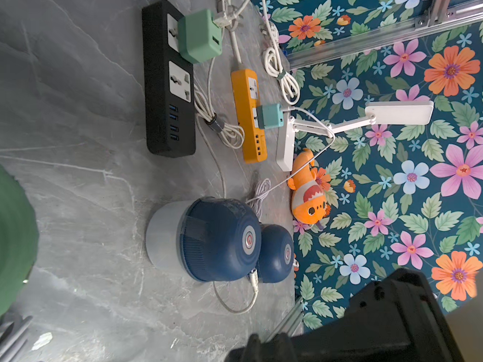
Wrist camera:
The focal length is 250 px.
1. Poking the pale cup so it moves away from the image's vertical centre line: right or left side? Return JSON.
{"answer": "right"}
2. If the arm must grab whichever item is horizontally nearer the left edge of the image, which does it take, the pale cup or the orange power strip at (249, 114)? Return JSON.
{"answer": "the pale cup"}
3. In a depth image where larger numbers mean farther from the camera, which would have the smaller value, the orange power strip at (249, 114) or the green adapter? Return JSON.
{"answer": "the green adapter"}
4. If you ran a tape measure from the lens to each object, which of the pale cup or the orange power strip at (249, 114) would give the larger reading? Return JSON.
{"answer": "the orange power strip"}
